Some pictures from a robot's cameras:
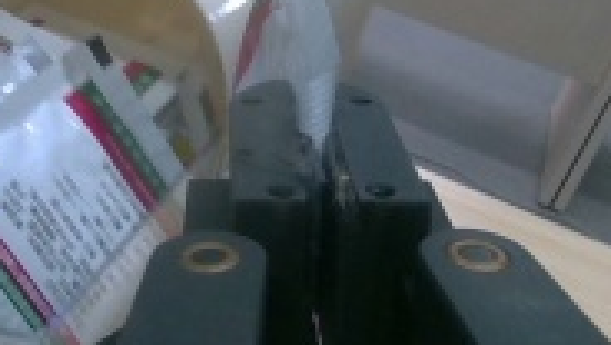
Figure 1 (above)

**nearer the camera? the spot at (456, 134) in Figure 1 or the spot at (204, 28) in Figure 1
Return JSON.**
{"answer": "spot at (204, 28) in Figure 1"}

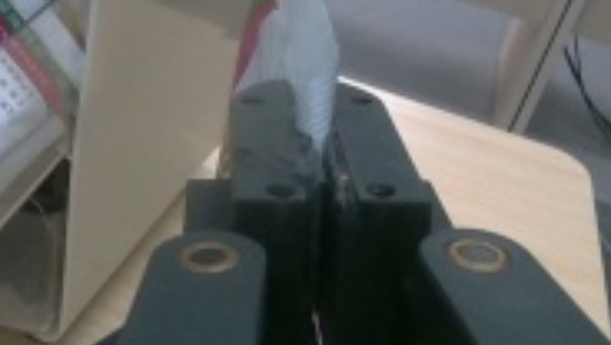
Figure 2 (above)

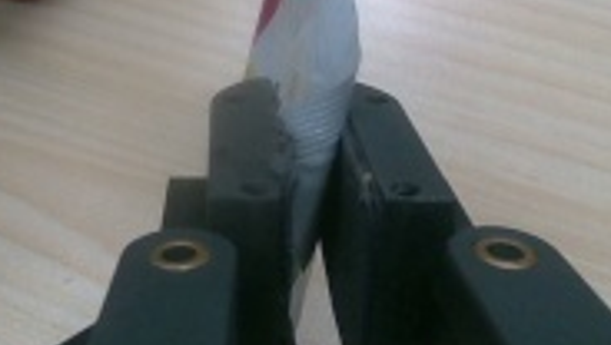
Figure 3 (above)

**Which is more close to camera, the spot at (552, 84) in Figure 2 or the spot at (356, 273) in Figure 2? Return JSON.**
{"answer": "spot at (356, 273) in Figure 2"}

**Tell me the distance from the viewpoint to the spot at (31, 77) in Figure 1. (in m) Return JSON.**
{"answer_m": 0.20}

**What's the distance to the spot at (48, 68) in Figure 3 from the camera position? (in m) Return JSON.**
{"answer_m": 0.18}

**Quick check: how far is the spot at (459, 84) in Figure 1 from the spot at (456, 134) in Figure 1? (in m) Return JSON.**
{"answer_m": 0.29}

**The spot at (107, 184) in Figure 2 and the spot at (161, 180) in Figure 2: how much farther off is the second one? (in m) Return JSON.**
{"answer_m": 0.06}

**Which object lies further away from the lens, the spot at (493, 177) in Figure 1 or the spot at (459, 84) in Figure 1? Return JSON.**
{"answer": "spot at (459, 84) in Figure 1"}

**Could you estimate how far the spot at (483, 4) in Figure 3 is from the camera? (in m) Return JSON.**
{"answer_m": 0.21}

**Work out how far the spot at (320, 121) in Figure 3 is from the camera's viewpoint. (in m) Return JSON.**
{"answer_m": 0.09}

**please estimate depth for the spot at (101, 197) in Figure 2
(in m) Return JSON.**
{"answer_m": 0.24}

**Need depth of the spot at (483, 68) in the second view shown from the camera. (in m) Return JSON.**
{"answer_m": 2.06}

